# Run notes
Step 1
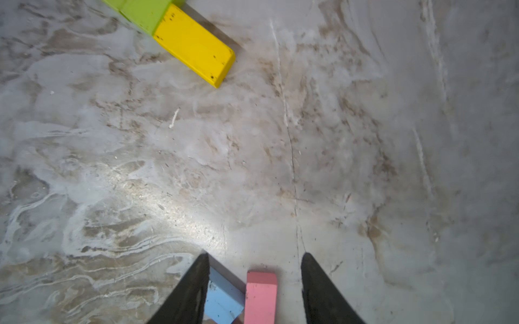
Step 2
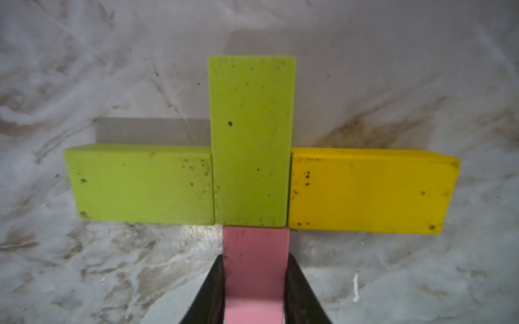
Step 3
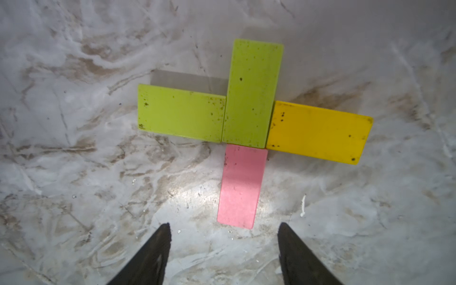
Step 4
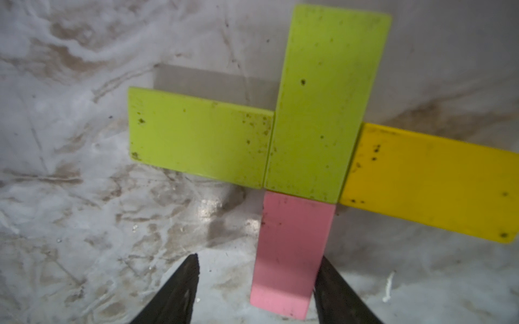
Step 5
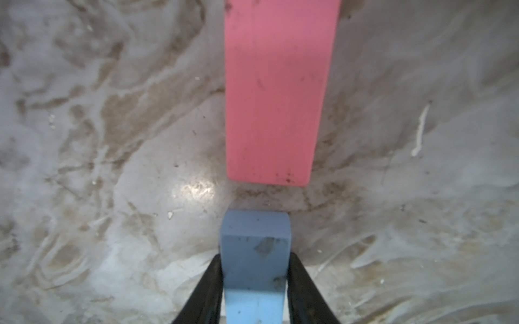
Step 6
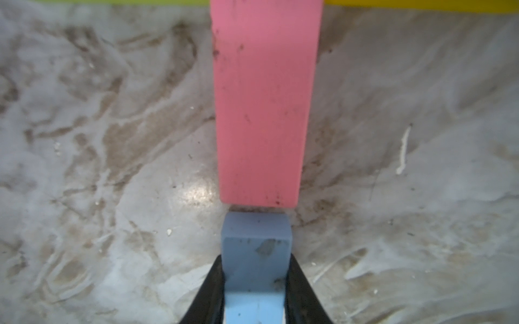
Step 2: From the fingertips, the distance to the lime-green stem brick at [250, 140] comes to 0.06 m.
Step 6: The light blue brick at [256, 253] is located 0.03 m from the end effector's fingertips.
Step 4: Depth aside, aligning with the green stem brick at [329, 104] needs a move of 0.02 m to the right and 0.08 m up.
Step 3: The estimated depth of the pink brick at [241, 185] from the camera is 0.11 m.
